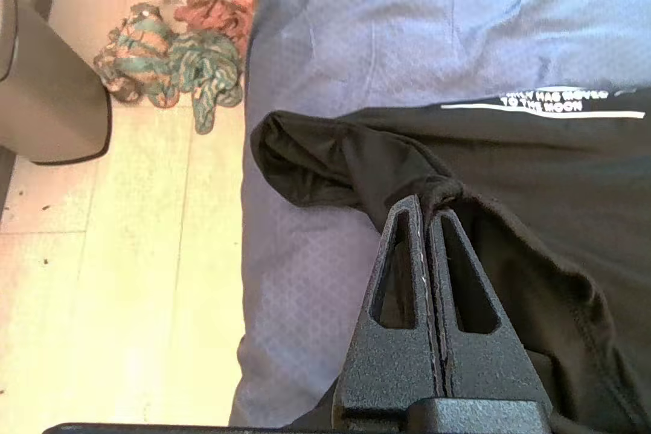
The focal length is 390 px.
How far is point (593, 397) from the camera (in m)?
0.230
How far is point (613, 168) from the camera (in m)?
0.303
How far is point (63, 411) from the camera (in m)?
0.765
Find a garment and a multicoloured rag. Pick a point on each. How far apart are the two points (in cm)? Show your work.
Garment: pixel (610, 203), depth ~ 29.3 cm
Multicoloured rag: pixel (202, 53), depth ~ 94.7 cm
Gap across the image ~ 72.9 cm
Depth gap = 94.7 - 29.3 = 65.4 cm
Distance = sqrt(gap across the image**2 + depth gap**2) = sqrt(72.9**2 + 65.4**2) = 97.9 cm
